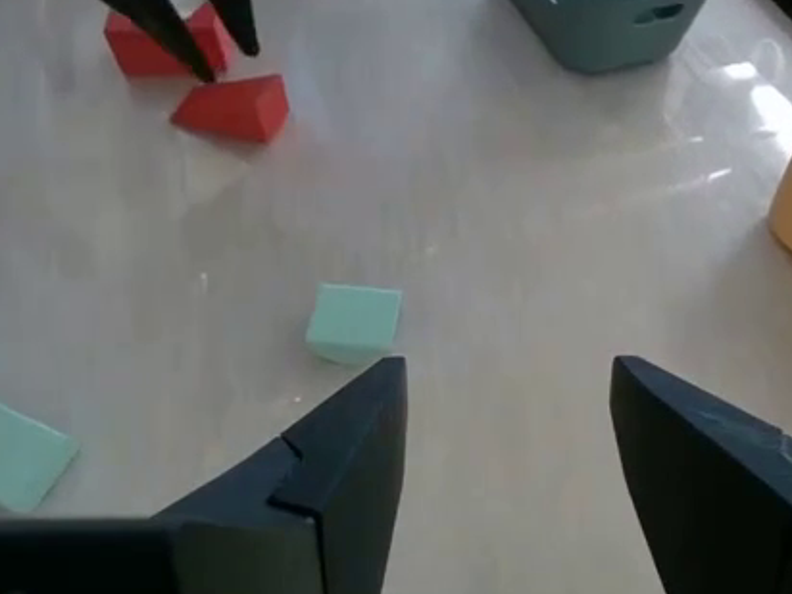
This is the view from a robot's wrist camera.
The range from the camera to the mint cube is 10 in.
